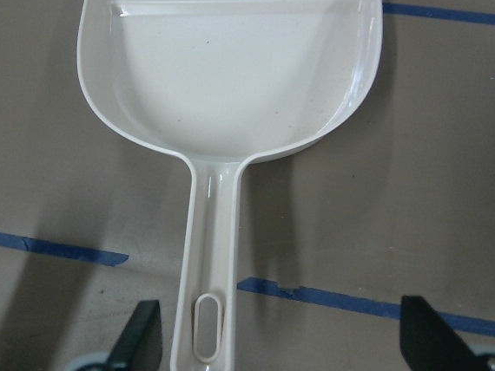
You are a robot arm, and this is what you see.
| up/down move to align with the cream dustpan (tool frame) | up 0.105 m |
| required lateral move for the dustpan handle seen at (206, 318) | left |
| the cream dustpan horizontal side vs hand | left |
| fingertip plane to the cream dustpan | 0.173 m |
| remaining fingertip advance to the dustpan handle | 0.049 m |
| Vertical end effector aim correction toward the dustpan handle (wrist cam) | down |
